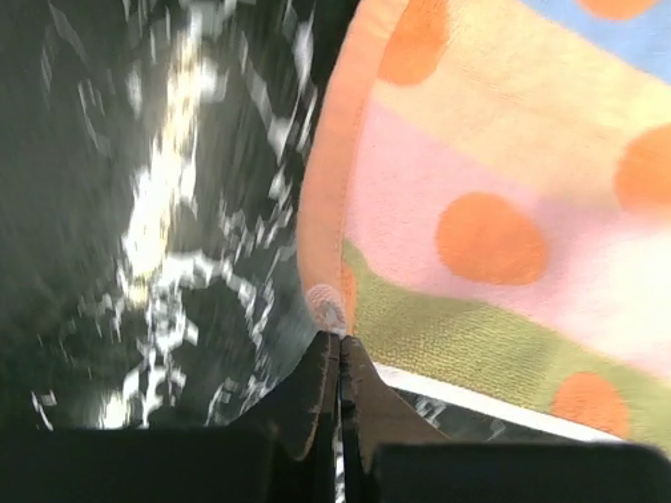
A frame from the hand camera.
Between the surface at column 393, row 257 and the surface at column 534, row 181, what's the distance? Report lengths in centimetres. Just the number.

6.3

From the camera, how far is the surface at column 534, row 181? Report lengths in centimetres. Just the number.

20.3

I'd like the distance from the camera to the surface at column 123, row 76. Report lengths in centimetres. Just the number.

20.1

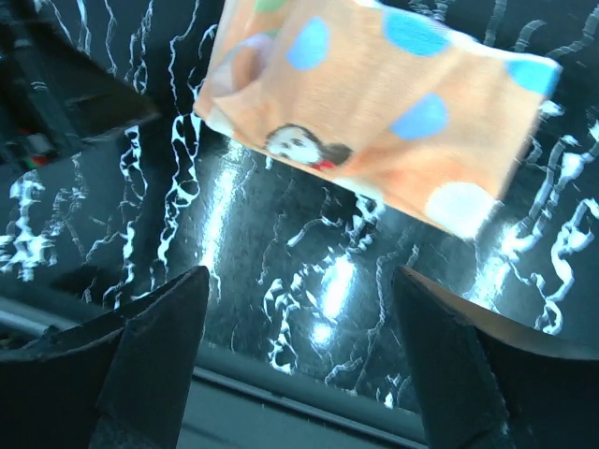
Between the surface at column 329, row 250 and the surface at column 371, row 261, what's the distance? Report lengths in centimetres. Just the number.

3.7

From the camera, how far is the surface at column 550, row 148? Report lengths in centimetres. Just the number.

28.7

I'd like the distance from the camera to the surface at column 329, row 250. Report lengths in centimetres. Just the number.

31.9

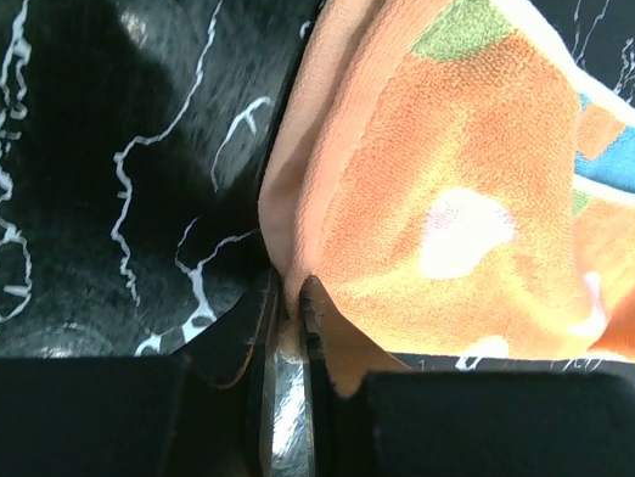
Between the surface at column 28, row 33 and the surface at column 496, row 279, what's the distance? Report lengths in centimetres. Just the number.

17.8

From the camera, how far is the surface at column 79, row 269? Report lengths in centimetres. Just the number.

11.8

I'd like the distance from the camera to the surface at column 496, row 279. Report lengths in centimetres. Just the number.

19.7

